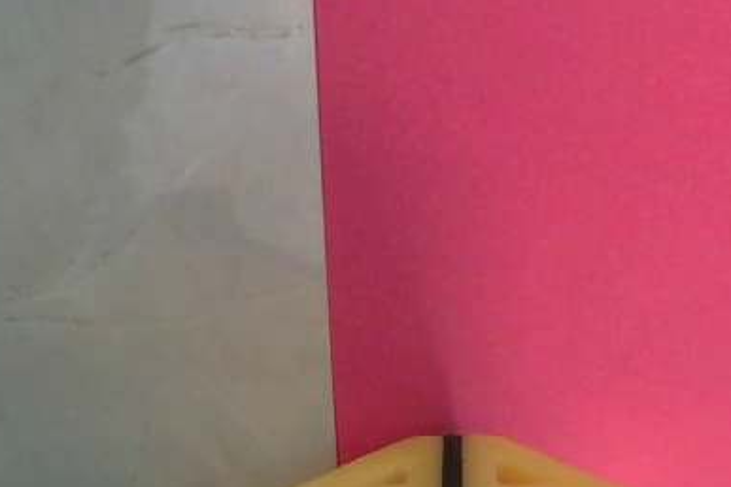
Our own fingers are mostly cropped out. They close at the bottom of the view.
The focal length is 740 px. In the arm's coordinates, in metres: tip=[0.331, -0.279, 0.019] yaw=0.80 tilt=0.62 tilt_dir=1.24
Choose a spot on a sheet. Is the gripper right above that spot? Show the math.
Sheet: pixel (599, 233)
Where the gripper would land: (446, 471)
Error right in the picture ≈ 0.023 m
Error up in the picture ≈ 0.028 m
Picture right, in the arm's axes = (cos(yaw), sin(yaw)) = (cos(0.80), sin(0.80)) = (0.697, 0.717)
Picture up, in the arm's axes = (-sin(yaw), cos(yaw)) = (-0.717, 0.697)
Move = error right * picture right + error up * picture up = 0.023 * (0.697, 0.717) + 0.028 * (-0.717, 0.697) = (-0.004, 0.036) m
New position = tip + move = (0.331, -0.279) + (-0.004, 0.036) = (0.327, -0.243) m
Distance to move = sqrt((-0.004)^2 + 0.036^2) = 0.036 m
Lined up (within 0.02 m)? 0.036 >= 0.02, so no
